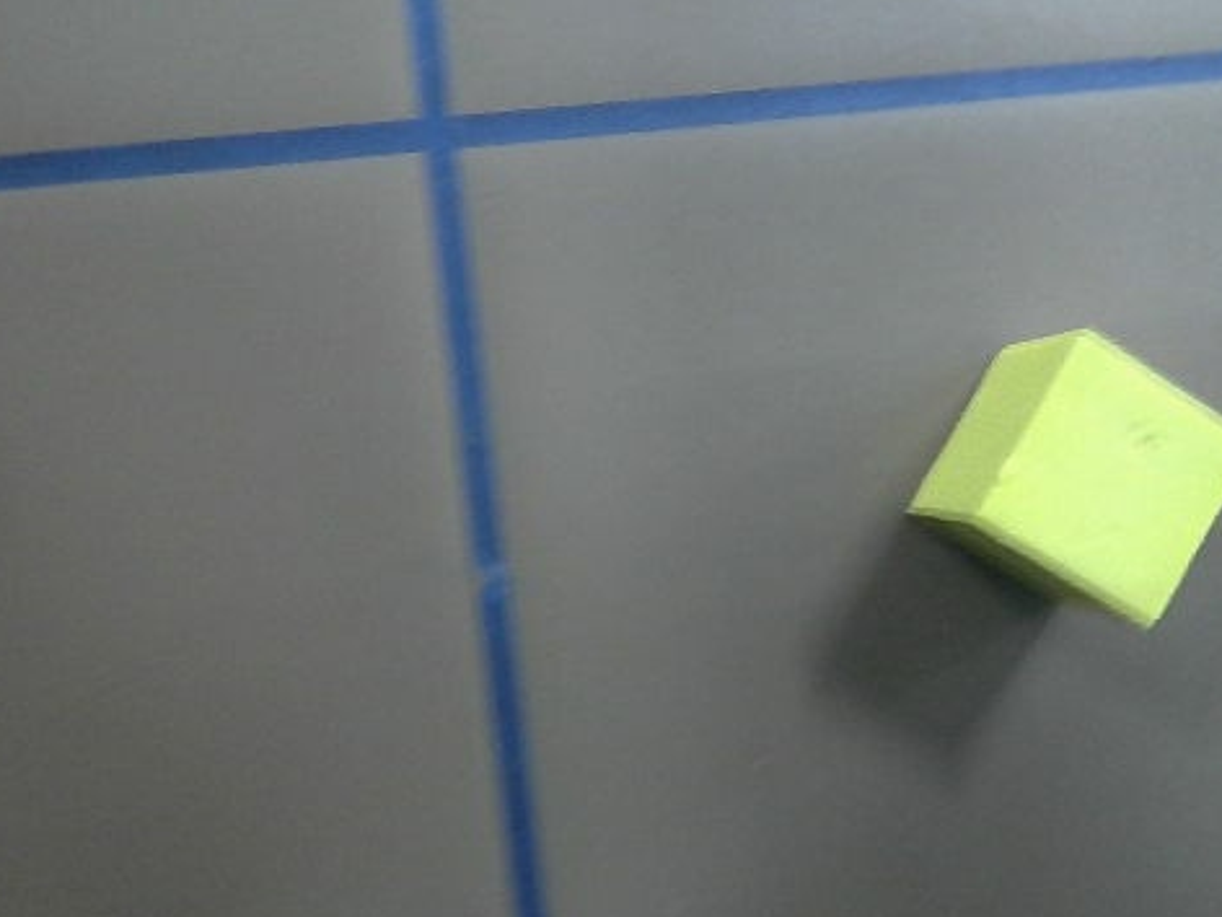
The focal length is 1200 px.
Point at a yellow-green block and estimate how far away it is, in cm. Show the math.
Position in the image: (1083, 472)
Edges: (971, 404), (1201, 538)
Apparent size = √((1201 − 971)² + (538 − 404)²) = 266 px
Actual size ≈ 7.8 cm
Depth = focal length × actual size / apparent size = 1200 × 7.8 / 266 = 35.2 cm
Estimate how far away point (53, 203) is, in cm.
34.3
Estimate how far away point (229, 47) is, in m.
0.350
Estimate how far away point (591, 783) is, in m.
0.368
